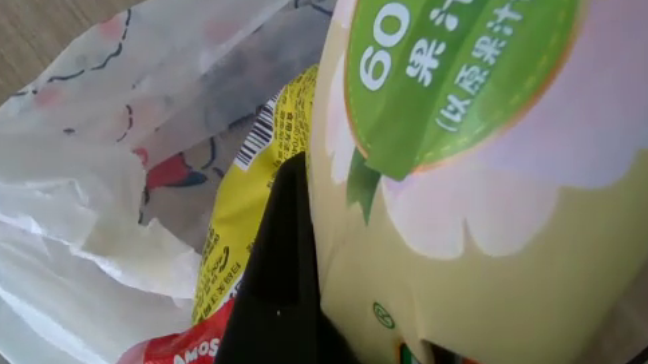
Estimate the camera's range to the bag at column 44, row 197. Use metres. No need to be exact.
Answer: 0.14
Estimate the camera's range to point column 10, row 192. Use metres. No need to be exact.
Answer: 0.14
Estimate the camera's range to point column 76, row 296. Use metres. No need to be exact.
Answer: 0.15
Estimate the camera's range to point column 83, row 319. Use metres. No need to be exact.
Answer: 0.15
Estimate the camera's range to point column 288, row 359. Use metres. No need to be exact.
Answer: 0.06
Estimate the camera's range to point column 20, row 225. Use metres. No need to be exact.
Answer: 0.13
